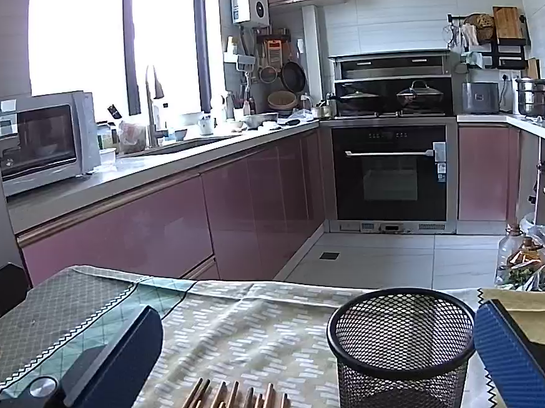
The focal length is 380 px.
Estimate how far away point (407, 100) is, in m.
2.436
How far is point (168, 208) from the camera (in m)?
1.114
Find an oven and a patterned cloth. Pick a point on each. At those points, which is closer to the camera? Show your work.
Oven: pixel (392, 176), depth ≈ 249.7 cm
Patterned cloth: pixel (251, 332), depth ≈ 37.5 cm
Compare the depths: 37.5 < 249.7
Closer to the camera: patterned cloth
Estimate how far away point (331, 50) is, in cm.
290.4
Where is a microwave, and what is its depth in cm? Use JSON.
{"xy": [45, 138], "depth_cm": 84.9}
